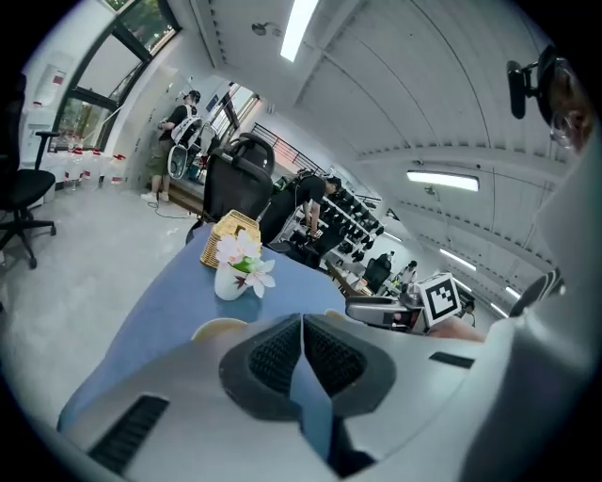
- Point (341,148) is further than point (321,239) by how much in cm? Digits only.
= 70
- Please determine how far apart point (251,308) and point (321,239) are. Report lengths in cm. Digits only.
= 197
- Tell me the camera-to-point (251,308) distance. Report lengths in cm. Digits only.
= 31
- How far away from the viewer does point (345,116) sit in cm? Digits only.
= 203
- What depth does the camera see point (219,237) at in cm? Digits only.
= 31
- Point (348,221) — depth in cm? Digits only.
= 298
